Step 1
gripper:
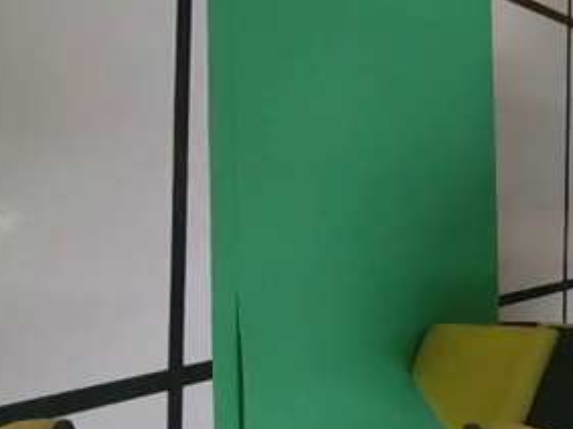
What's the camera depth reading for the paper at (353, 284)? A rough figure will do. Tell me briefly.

The depth is 8 inches.

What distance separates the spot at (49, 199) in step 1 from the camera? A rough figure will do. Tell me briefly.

The spot at (49, 199) in step 1 sits about 5 inches away.

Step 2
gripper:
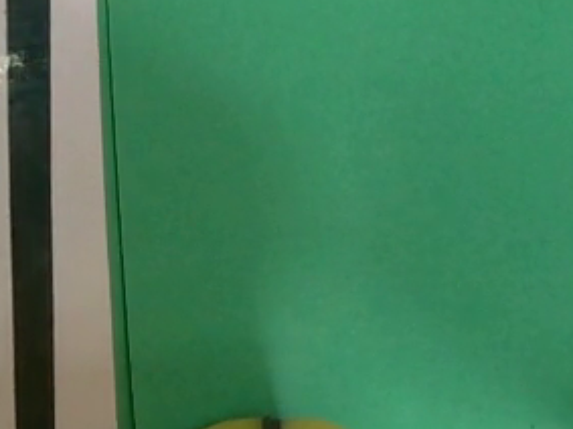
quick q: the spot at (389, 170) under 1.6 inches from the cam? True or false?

false

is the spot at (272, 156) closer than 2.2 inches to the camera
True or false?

false

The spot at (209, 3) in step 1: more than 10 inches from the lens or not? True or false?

false

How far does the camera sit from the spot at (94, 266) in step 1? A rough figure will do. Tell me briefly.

That's 5 inches.

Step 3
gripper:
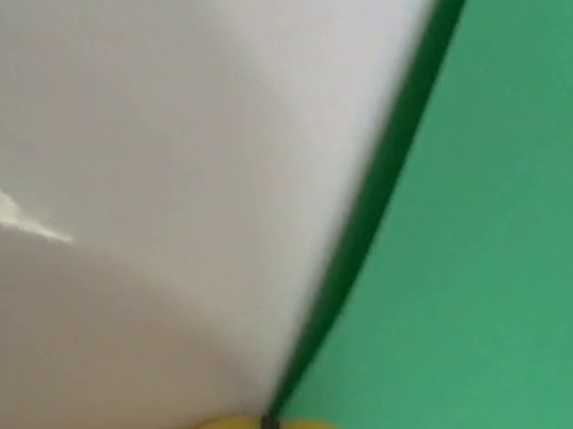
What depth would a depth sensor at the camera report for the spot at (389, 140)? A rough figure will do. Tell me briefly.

The depth is 4 inches.

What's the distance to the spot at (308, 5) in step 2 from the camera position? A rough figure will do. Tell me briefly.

About 3 inches.

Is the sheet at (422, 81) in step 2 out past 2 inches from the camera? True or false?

true

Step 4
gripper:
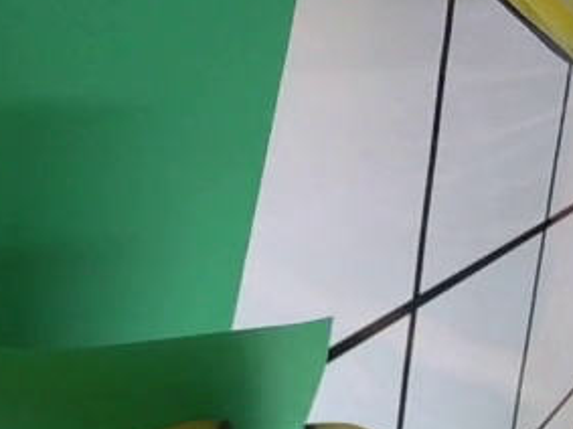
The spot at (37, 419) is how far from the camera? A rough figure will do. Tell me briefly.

It's about 3 inches away.

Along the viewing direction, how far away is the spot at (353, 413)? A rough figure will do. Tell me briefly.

The spot at (353, 413) sits about 8 inches away.

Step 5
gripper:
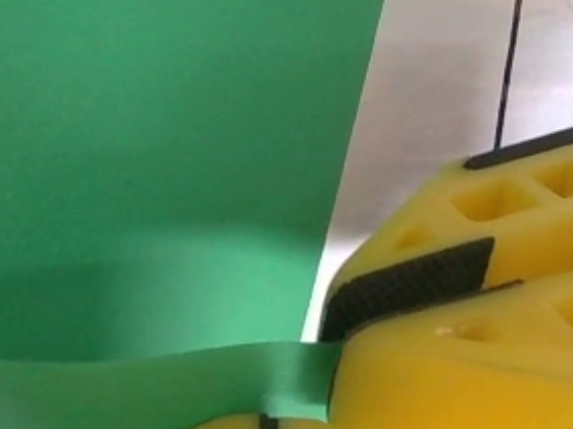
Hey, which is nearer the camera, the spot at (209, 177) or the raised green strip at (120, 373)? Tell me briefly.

The raised green strip at (120, 373) is closest.

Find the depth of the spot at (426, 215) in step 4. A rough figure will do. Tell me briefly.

I'd estimate 8 inches.

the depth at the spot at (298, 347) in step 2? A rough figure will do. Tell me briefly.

Roughly 4 inches.

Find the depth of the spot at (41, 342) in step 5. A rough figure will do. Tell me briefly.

The spot at (41, 342) in step 5 sits about 4 inches away.

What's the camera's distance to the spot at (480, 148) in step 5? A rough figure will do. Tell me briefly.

8 inches from the camera.

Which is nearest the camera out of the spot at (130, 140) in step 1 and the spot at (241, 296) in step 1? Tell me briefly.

The nearer one is the spot at (130, 140) in step 1.

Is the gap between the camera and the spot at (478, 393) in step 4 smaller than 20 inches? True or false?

true

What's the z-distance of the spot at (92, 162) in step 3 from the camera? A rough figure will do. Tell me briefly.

3 inches.

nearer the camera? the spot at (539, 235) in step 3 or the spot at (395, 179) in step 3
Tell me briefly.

Going with the spot at (395, 179) in step 3.

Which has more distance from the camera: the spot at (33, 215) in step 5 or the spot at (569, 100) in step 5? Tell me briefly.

The farther one is the spot at (569, 100) in step 5.

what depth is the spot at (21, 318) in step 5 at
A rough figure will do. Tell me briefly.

Maybe 4 inches.

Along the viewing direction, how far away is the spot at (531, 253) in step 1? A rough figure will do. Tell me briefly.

It's 11 inches away.

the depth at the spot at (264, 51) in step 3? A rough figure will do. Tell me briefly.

The camera is 3 inches from the spot at (264, 51) in step 3.

